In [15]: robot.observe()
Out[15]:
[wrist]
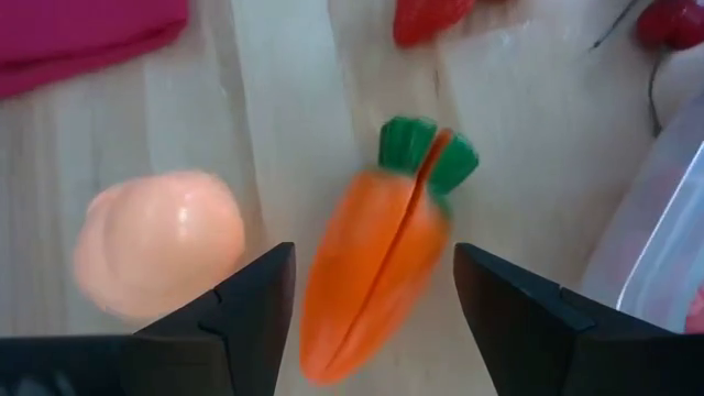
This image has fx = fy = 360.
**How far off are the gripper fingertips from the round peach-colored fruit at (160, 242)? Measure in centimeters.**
8.2 cm

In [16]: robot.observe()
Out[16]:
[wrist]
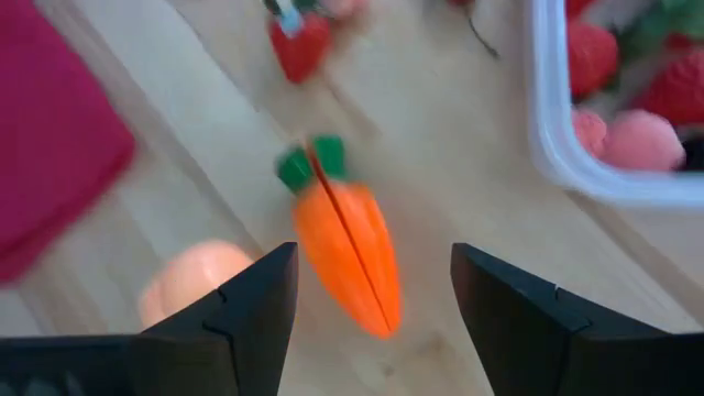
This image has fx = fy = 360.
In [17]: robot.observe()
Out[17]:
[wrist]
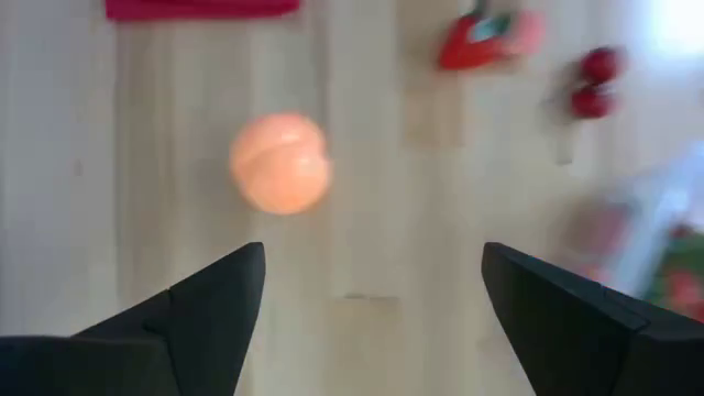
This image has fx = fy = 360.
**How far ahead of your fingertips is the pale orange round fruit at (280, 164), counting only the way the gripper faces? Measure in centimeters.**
10.3 cm

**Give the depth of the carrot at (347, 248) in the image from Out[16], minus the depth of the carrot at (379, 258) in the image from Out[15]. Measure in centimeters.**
5.0 cm

